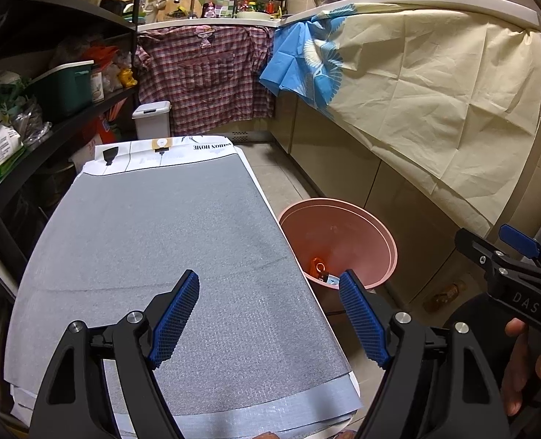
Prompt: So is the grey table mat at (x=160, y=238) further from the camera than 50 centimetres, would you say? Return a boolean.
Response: False

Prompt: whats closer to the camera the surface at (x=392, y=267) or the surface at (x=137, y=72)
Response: The surface at (x=392, y=267).

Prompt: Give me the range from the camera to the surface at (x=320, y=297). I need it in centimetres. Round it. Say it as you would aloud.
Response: Thirty-six centimetres.

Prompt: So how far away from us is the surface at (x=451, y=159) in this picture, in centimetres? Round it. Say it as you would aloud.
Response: Twenty-eight centimetres.

